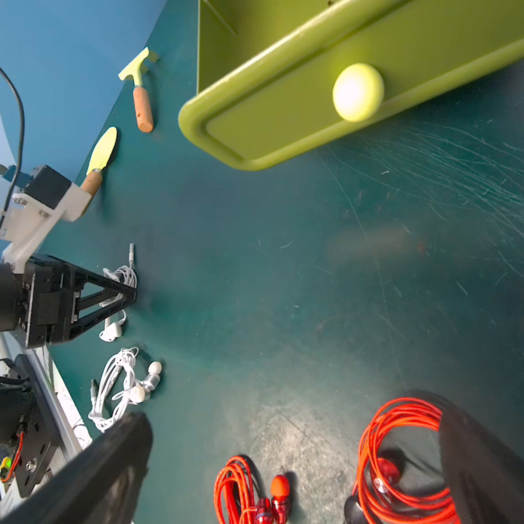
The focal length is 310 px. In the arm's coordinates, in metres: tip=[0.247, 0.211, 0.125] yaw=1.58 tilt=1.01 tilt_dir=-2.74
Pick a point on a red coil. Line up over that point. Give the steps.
Red coil: at (367, 456)
Spot straight below the gripper: (382, 429)
Offset right in the picture ≈ -0.011 m
Offset up in the picture ≈ -0.014 m
Picture right, in the arm's axes = (cos(yaw), sin(yaw)) = (cos(1.58), sin(1.58)) = (-0.009, 1.000)
Picture up, in the arm's axes = (-sin(yaw), cos(yaw)) = (-1.000, -0.009)
Move = offset right · picture right + offset up · picture up = -0.011 · (-0.009, 1.000) + (-0.014) · (-1.000, -0.009) = (0.014, -0.011) m
Goal = tip + move = (0.247, 0.211) + (0.014, -0.011) = (0.261, 0.200) m
Length of the move = √(0.014² + (-0.011)²) = 0.018 m
Already lined up (within 0.02 m)? 0.018 < 0.02, so yes
